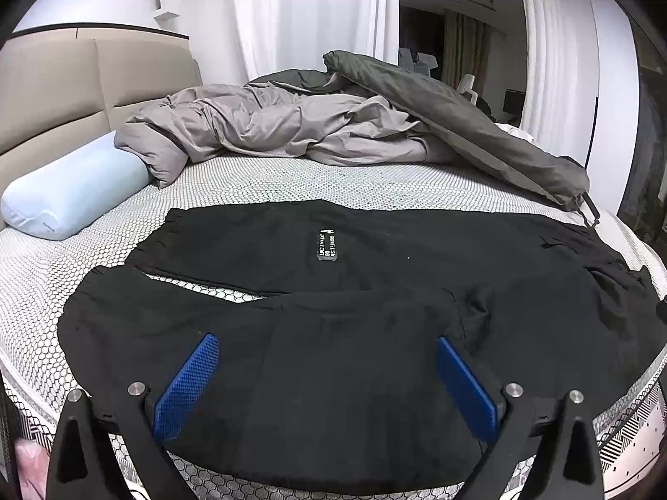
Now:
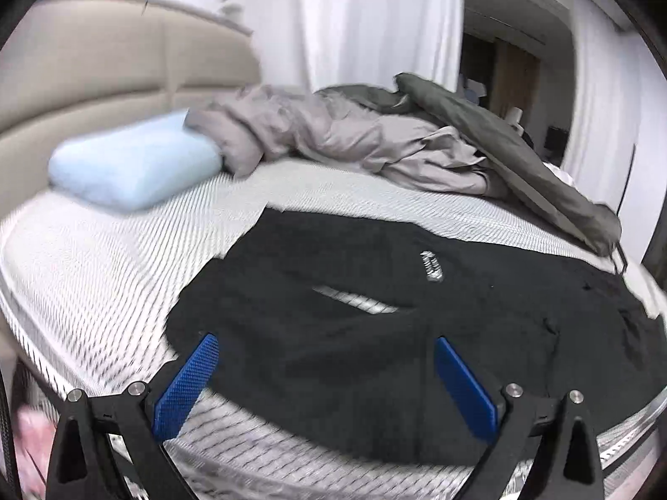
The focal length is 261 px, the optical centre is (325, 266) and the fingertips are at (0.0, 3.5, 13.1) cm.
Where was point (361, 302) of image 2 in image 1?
[229, 292]
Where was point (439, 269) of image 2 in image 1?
[334, 246]
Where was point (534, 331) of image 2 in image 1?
[451, 311]
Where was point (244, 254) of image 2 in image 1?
[136, 260]
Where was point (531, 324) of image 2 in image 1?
[447, 302]
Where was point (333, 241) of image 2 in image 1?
[227, 232]
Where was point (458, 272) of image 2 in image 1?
[363, 246]
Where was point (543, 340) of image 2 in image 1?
[465, 321]
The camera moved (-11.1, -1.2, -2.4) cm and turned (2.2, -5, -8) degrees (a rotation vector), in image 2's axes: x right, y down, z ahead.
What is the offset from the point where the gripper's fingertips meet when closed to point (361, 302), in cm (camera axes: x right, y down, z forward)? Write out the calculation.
Match in image 1: (229, 292)
Lens distortion: small
With the camera's turn undone = (229, 292) rotated by (-2.2, 5, 8) degrees = (250, 290)
Disparity in x = 250 − 361 = -111 px
Pixels from centre = 250 − 325 = -75 px
Depth = (focal length × move right − pixels from centre × move ahead) ÷ disparity = (261 × (-11.1) − (-75) × (-2.4)) ÷ (-111) = (-2897.1 − 180) ÷ (-111) = -3077.1 ÷ (-111) = 27.7 cm
Right of the camera = (x − centre x) × depth ÷ focal length = (361 − 325) × 27.7 ÷ 261 = 3.8 cm
Down from the camera = (y − centre y) × depth ÷ focal length = (302 − 266) × 27.7 ÷ 261 = 3.8 cm
Offset = (right, down, depth) − fingertips = (3.8, 3.8, 27.7) − (0.0, 3.5, 13.1) = (3.8, 0.3, 14.6) cm
If I closed now, would that point be between the fingertips? no
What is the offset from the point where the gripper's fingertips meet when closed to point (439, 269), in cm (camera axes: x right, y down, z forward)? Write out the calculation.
Match in image 1: (334, 246)
Lens distortion: too large to triangulate
Depth ≈ 32.5 cm
Right of the camera ≈ 15.2 cm
Down from the camera ≈ 0.4 cm
Offset = (right, down, depth) − fingertips = (15.2, 0.4, 32.5) − (0.0, 3.5, 13.1) = (15.2, -3.1, 19.4) cm
If I closed now, would that point be between the fingertips? no
